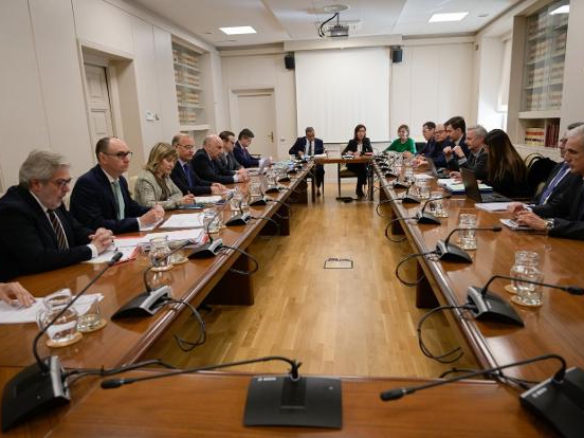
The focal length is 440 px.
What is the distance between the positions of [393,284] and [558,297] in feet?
6.55

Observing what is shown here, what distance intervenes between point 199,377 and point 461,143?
4.72 metres

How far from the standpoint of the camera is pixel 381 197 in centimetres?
651

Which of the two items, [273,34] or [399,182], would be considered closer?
[399,182]

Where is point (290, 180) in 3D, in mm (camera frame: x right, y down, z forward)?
(-15, -400, 4532)

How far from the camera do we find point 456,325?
4.10 ft

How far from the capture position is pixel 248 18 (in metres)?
6.47

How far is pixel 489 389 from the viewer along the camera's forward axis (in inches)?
35.7

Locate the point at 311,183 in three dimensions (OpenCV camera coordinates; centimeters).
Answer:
(32, -58, 713)

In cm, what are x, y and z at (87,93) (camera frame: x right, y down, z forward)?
(-212, -130, 456)

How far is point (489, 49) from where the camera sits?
25.0ft

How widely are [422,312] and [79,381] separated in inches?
88.7

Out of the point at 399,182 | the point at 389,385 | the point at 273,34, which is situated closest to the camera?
the point at 389,385

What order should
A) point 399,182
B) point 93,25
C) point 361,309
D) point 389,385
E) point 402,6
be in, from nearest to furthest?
point 389,385 < point 361,309 < point 399,182 < point 93,25 < point 402,6

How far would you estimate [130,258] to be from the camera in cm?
190

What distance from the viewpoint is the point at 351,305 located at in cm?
296

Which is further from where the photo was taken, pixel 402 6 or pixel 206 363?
pixel 402 6

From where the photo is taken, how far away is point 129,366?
1032mm

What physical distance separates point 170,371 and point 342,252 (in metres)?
3.25

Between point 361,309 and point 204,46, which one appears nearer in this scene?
point 361,309

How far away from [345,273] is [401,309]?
775 mm

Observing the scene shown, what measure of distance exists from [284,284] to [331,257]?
0.77 meters

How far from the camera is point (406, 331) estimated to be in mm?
2568
